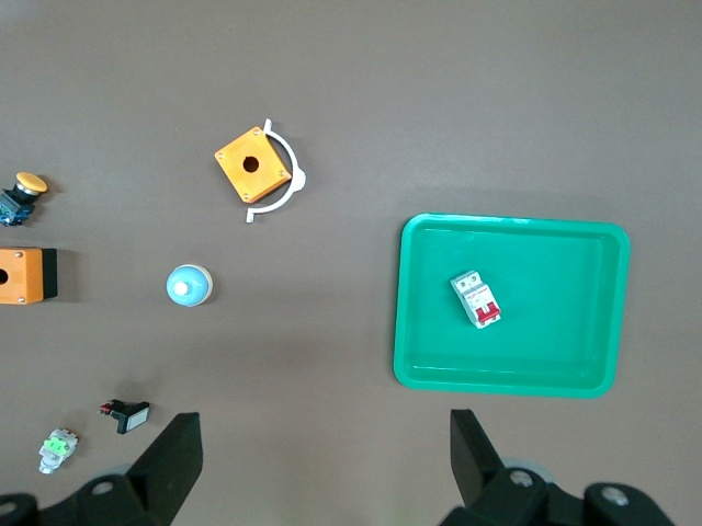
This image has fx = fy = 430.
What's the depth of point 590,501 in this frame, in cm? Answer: 9.7
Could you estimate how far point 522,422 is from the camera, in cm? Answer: 66.4
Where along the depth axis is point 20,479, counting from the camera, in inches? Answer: 27.0
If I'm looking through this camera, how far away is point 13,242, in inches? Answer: 25.5
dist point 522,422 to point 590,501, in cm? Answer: 63.6
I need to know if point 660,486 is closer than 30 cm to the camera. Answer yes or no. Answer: No.
